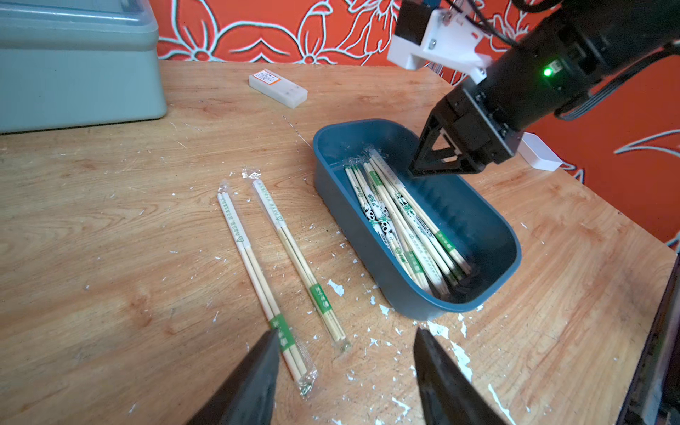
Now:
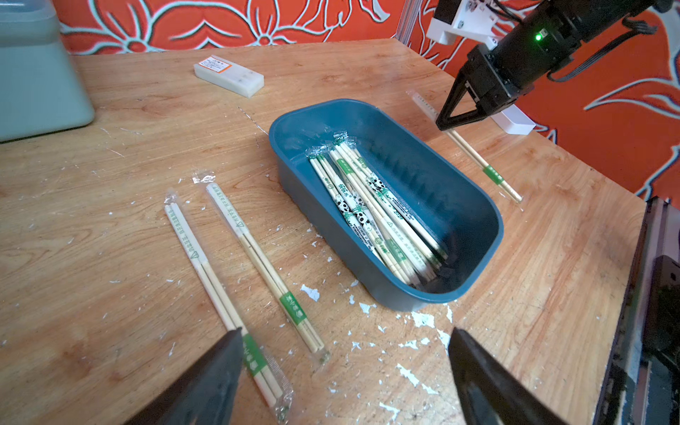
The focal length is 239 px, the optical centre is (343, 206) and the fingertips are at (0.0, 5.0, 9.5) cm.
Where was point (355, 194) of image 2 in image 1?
[382, 205]
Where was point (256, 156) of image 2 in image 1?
[296, 161]
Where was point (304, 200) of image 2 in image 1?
[336, 205]
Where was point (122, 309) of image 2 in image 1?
[177, 275]
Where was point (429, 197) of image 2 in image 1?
[450, 219]
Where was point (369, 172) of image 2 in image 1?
[397, 187]
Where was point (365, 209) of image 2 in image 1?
[389, 220]
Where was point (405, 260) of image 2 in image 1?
[421, 273]
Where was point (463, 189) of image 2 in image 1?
[484, 215]
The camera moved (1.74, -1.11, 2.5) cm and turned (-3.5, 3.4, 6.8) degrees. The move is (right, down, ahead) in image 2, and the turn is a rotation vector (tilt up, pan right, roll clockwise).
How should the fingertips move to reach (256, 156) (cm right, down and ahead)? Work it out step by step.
Match in image 1: (296, 161)
Lens distortion: small, but non-square pixels can throw off triangulation
Depth ~ 31.3 cm
Right of the camera ~ -11.4 cm
Down from the camera ~ -6.1 cm
Offset = (right, down, depth) - fingertips = (-11.4, -6.1, 31.3) - (0.0, 5.0, 9.5) = (-11.4, -11.1, 21.8) cm
Between the fingers? no
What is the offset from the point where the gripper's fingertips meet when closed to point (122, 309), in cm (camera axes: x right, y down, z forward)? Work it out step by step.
Match in image 1: (177, 275)
Lens distortion: small
Corrected for the turn = (177, 275) rotated by (3.5, -3.4, -6.8) degrees = (167, 282)
Parallax in x = 167 - 122 = 45 px
Pixels from centre = 167 - 343 = -176 px
Depth = (focal length * move right - pixels from centre * move ahead) / parallax = (239 * 1.74 - (-176) * 2.5) / 45 = (415.86 - (-440)) / 45 = 855.86 / 45 = 19.0 cm
Right of the camera ~ -17.7 cm
Down from the camera ~ 7.8 cm
Offset = (right, down, depth) - fingertips = (-17.7, 7.8, 19.0) - (0.0, 5.0, 9.5) = (-17.7, 2.8, 9.5) cm
Between the fingers? no
